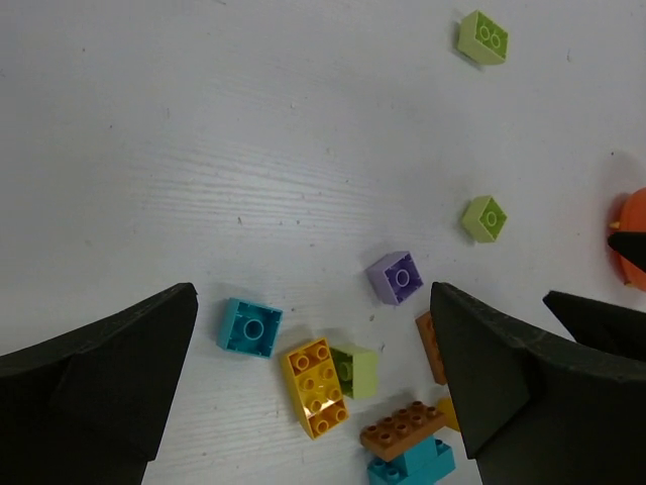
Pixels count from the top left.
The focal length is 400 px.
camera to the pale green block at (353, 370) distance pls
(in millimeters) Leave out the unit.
271

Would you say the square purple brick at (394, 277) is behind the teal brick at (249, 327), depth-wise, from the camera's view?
yes

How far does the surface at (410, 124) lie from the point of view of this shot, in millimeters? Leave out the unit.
345

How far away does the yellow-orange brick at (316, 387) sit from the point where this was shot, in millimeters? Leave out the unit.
268

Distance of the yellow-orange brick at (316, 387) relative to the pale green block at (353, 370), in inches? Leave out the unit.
1.1

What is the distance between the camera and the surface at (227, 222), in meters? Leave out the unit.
0.261

